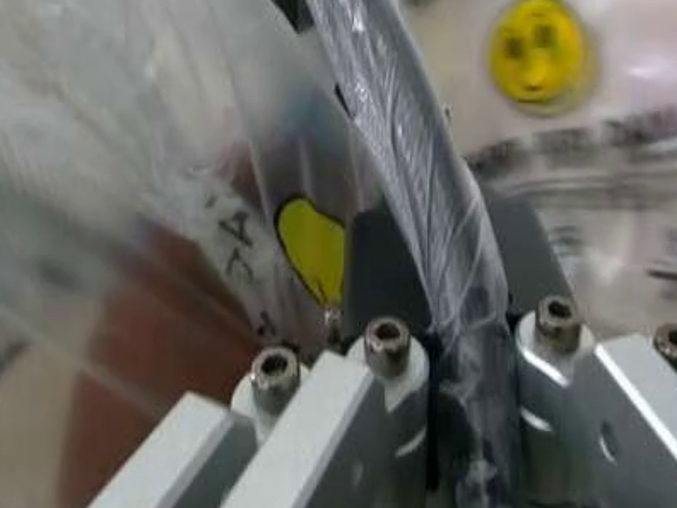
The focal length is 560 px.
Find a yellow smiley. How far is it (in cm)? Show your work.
Location: (539, 52)
Edges: (501, 16), (583, 98)
Size in the image = sqrt((583 - 501)^2 + (98 - 16)^2) = 116 px
True size ≈ 8.7 cm
Distance from the camera = focal length * true size / size in the image = 560 * 8.7 / 116 = 42.0 cm
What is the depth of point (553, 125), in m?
0.42
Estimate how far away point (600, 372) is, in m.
0.08
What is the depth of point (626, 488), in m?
0.08
